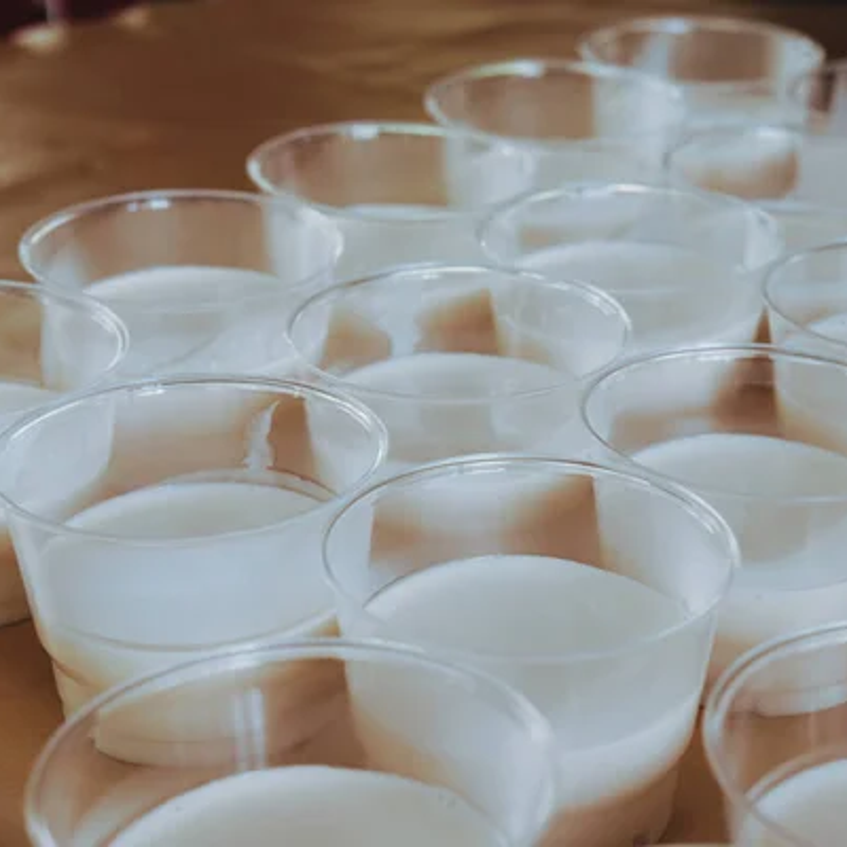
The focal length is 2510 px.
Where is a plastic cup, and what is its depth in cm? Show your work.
Position in the image: (178, 526)
Edges: (34, 606), (369, 411)
Apparent size = sqrt((369 - 34)**2 + (606 - 411)**2) = 388 px
True size ~ 9.2 cm
Depth = focal length * true size / apparent size = 2510 * 9.2 / 388 = 59.5 cm
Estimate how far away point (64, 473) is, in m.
0.602
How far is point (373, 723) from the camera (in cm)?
51.1
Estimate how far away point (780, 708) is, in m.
0.517
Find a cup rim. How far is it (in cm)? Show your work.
Position in the image: (555, 471)
Edges: (335, 517), (737, 560)
Apparent size = sqrt((737 - 335)**2 + (560 - 517)**2) = 404 px
True size ~ 9.0 cm
Depth = focal length * true size / apparent size = 2510 * 9.0 / 404 = 55.9 cm
